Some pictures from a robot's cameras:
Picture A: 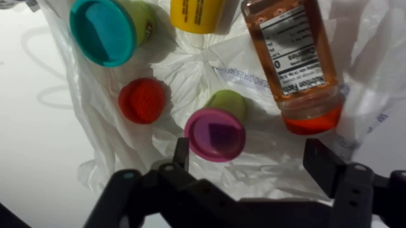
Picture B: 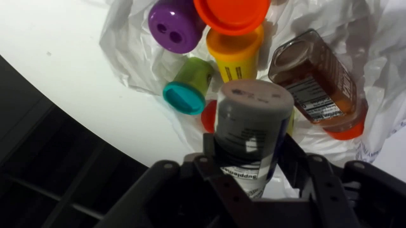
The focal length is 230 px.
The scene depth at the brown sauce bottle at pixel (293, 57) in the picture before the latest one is 15 cm.
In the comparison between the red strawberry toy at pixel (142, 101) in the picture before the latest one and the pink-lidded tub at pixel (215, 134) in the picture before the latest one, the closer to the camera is the pink-lidded tub.
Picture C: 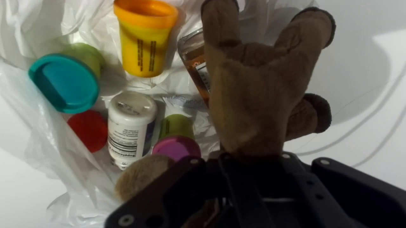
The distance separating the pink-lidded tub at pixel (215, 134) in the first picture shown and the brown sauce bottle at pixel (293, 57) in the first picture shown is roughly 8 cm.
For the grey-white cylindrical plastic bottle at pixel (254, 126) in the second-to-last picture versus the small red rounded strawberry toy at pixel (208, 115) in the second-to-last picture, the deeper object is the small red rounded strawberry toy.
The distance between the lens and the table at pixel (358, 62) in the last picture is 26 cm.
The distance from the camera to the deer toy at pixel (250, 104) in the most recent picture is 12 cm.
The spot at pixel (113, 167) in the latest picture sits 25 cm from the camera.
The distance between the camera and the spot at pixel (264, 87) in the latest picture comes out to 12 cm.
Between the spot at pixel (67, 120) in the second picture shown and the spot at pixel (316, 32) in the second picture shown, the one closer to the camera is the spot at pixel (316, 32) in the second picture shown.
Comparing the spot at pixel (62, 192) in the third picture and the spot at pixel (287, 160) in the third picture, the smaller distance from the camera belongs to the spot at pixel (287, 160) in the third picture.
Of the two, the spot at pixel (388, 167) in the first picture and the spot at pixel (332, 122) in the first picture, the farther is the spot at pixel (388, 167) in the first picture.
